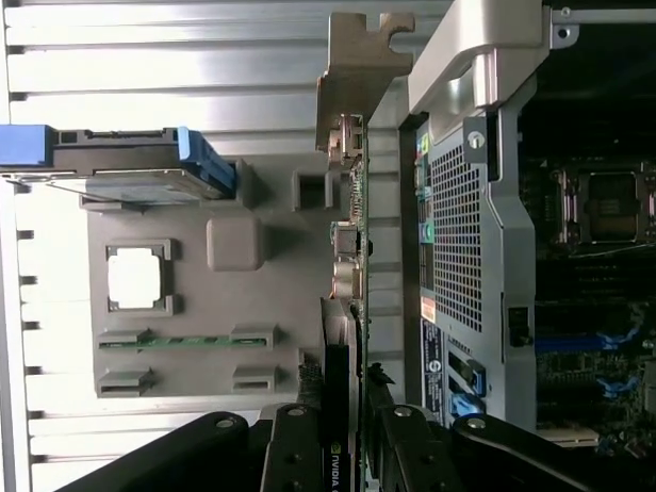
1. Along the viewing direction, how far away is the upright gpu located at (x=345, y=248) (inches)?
6 in
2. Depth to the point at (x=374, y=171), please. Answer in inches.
15 in
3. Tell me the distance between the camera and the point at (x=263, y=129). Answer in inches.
15 in
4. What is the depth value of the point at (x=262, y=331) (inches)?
14 in
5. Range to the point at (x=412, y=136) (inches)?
14 in
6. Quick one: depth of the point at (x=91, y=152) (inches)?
8 in
